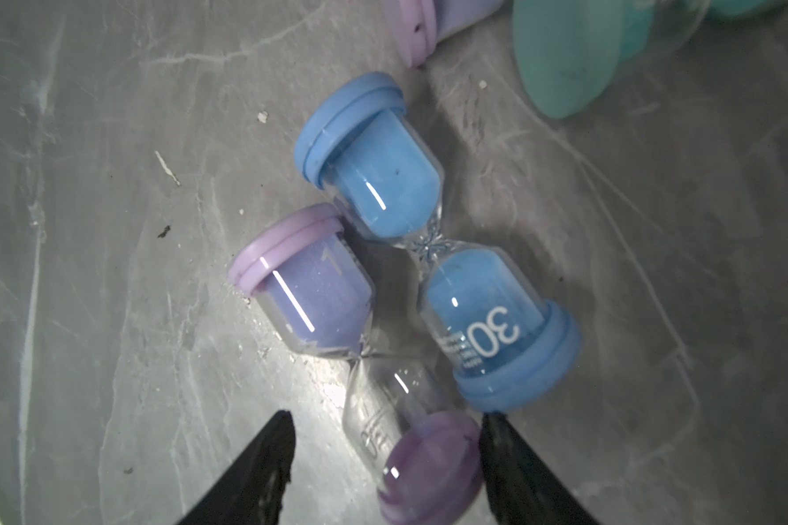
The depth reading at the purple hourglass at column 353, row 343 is 0.11m.
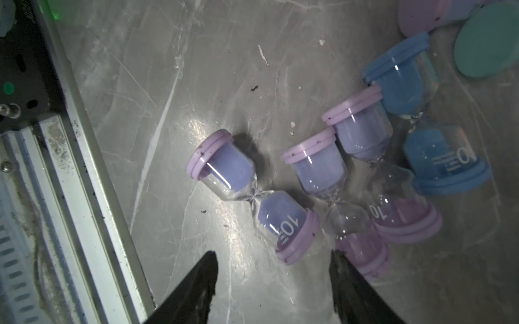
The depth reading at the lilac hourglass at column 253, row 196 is 0.16m.
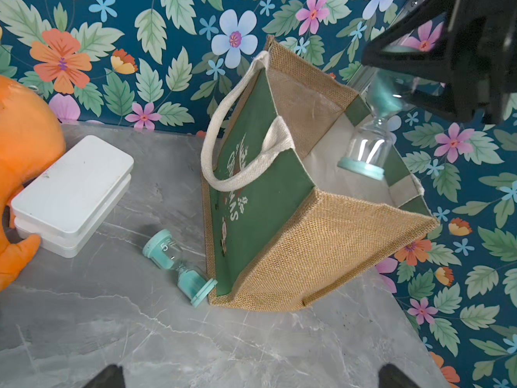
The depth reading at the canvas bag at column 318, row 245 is 0.28m.
